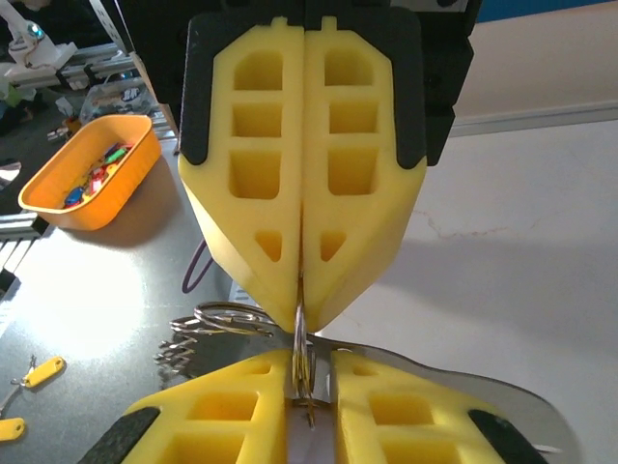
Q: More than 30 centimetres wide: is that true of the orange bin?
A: No
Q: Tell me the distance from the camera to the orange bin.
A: 65 centimetres
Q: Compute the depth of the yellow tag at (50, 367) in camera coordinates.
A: 48 centimetres
